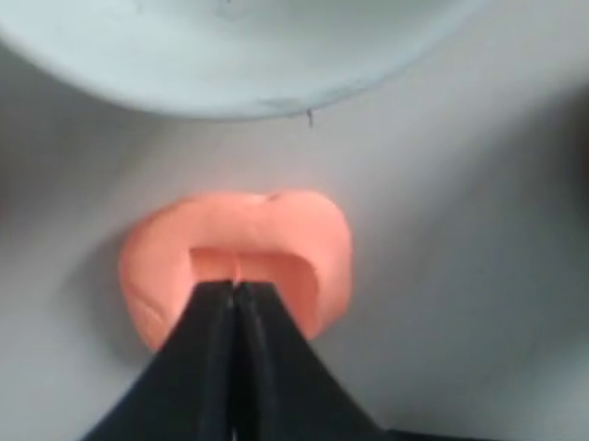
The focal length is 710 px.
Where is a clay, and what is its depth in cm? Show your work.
Position in the image: (154, 272)
Endpoints: (117, 275), (351, 259)
Span in pixels = sqrt((351 - 117)^2 + (275 - 259)^2) = 235 px
True span: about 6.2 cm
Depth = focal length * true span / span in pixels = 710 * 6.2 / 235 = 18.7 cm
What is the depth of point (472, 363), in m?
0.204
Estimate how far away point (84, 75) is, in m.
0.129
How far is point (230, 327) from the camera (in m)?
0.099
